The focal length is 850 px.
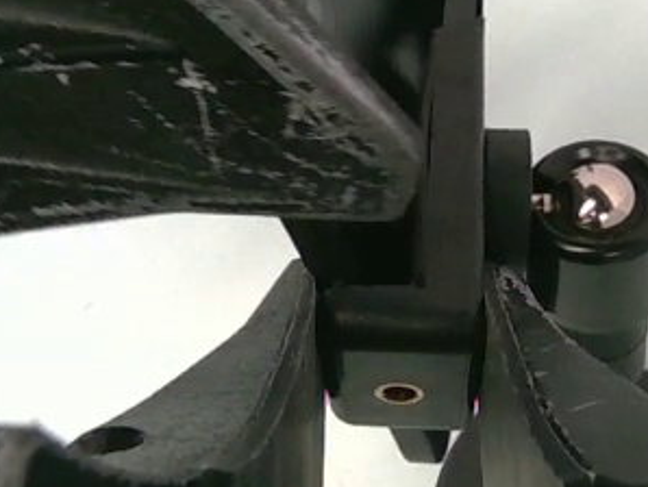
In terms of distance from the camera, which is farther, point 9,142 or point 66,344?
point 66,344

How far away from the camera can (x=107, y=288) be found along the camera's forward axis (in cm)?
39.9

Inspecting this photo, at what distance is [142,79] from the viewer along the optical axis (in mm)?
93

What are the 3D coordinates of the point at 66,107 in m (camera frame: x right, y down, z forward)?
(-0.028, -0.015, 0.095)

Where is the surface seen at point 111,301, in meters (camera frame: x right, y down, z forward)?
(-0.094, 0.025, 0.396)

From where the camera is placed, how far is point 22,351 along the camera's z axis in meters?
0.40

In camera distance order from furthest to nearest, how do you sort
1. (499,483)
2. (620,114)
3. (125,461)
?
(620,114), (499,483), (125,461)

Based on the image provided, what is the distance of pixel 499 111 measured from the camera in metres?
0.37

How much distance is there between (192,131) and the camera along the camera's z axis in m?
0.10

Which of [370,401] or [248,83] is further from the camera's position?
[370,401]

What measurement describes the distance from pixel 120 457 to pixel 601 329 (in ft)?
0.36

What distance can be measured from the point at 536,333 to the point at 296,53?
0.05m

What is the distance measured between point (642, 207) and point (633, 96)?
0.23m

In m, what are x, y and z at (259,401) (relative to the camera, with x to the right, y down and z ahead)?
(-0.006, 0.016, 0.090)

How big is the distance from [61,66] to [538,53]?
316 millimetres

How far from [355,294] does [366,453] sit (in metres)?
0.22

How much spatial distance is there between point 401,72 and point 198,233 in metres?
0.25

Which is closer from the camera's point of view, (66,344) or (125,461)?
(125,461)

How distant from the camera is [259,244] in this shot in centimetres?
38.2

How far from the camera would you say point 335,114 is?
0.10 meters

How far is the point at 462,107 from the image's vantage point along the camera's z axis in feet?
0.47

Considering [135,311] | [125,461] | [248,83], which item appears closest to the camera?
[125,461]

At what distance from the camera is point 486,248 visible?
142 mm
